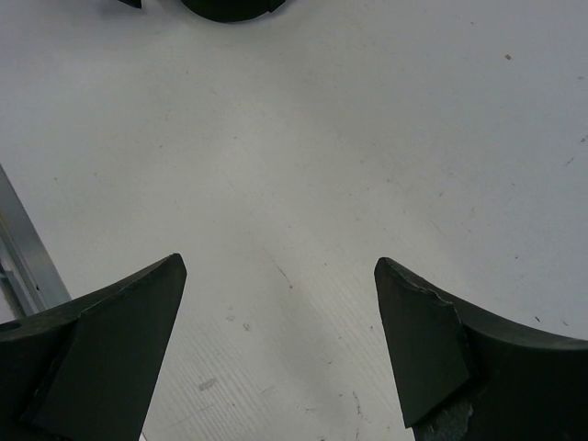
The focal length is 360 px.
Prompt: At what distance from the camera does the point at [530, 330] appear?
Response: 3.0 inches.

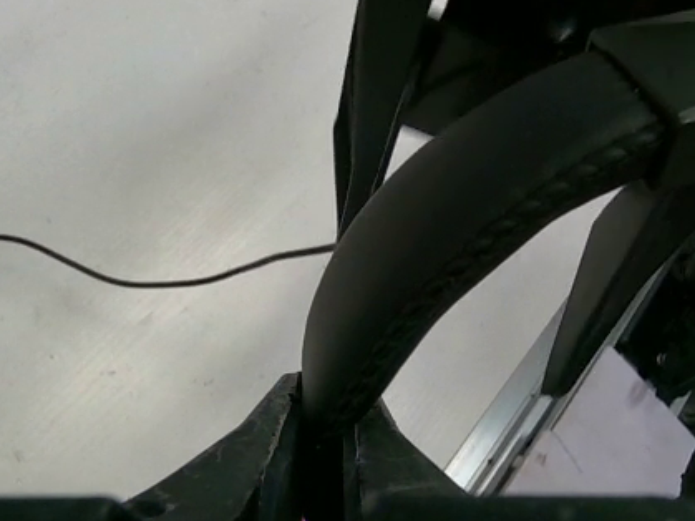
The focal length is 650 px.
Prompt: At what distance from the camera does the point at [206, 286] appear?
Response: 16.4 inches.

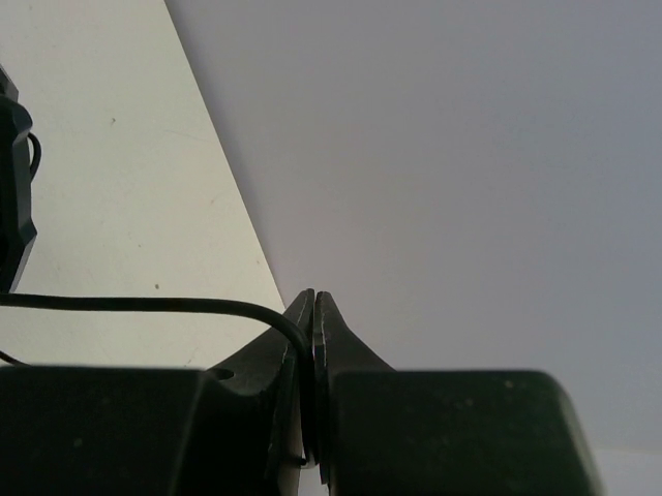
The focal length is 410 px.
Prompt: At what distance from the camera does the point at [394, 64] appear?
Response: 19.8 inches.

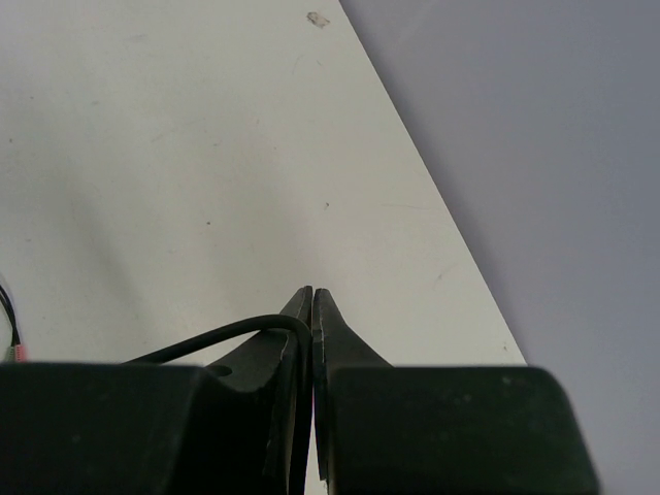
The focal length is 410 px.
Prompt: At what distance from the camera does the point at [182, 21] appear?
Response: 18.0 inches.

